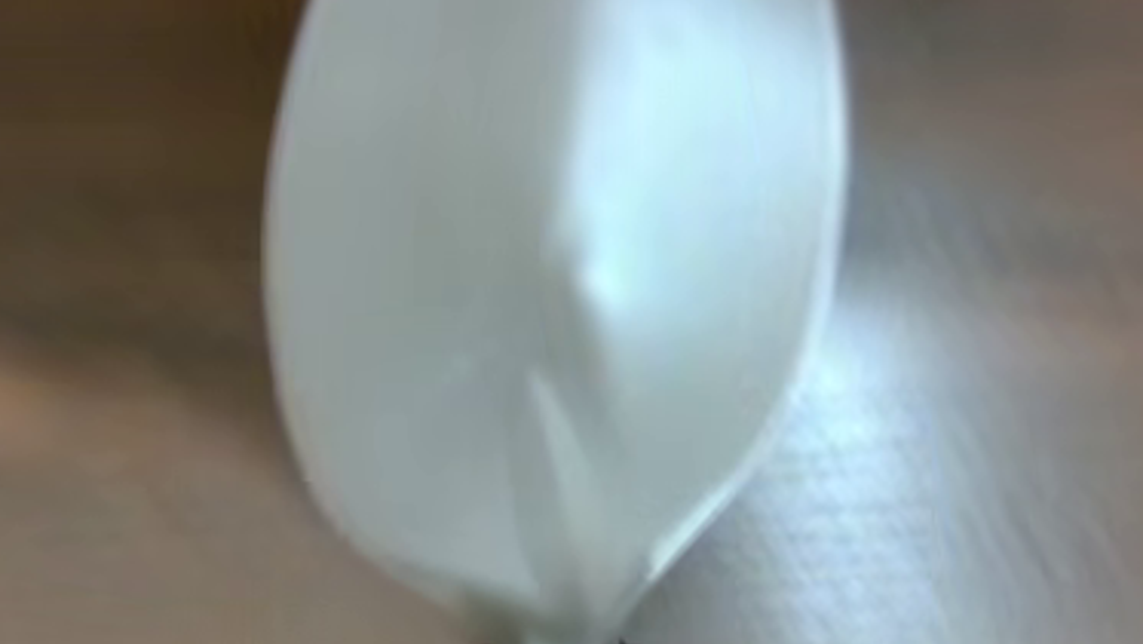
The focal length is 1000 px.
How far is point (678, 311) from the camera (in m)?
0.075
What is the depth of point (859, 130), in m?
0.067
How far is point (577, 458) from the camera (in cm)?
8.4
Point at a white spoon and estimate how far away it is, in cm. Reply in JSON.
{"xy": [556, 191], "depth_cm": 6.8}
